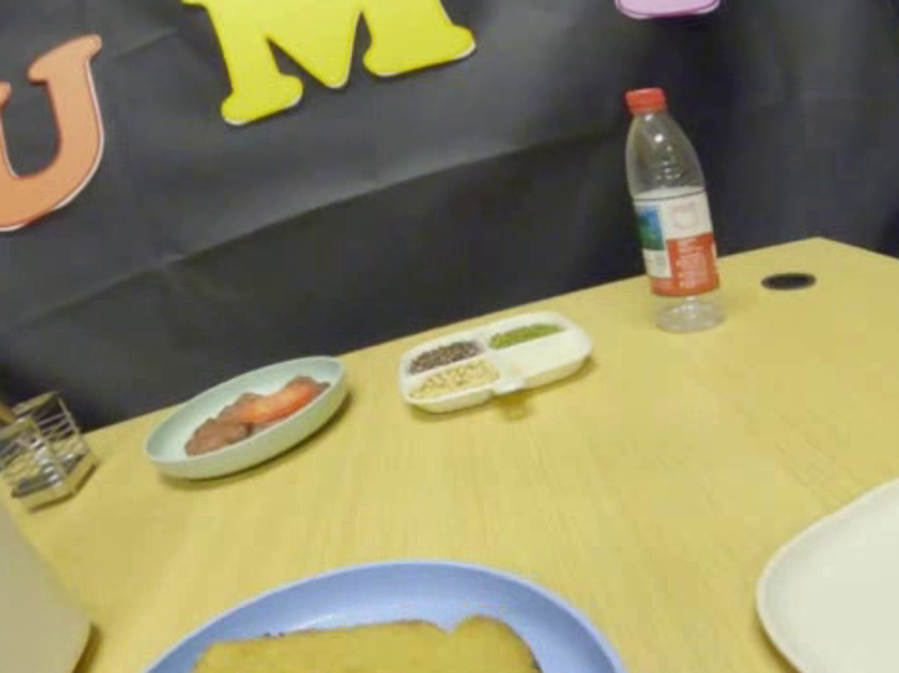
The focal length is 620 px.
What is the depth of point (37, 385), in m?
0.789
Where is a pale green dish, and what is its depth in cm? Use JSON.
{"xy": [247, 415], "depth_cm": 55.9}
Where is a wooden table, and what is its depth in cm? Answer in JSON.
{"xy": [668, 467], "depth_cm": 31.6}
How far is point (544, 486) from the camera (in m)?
0.336
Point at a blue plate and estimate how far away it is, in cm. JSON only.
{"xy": [438, 597], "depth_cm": 24.9}
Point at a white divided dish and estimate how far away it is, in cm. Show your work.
Position in the image: (496, 358)
Endpoints: (400, 389), (585, 334)
Size in pixels = sqrt((585 - 400)^2 + (389 - 334)^2) = 193 px
Physical size ≈ 17.0 cm
Distance = focal length * physical size / size in pixels = 620 * 17.0 / 193 = 54.6 cm
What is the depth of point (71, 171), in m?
0.691
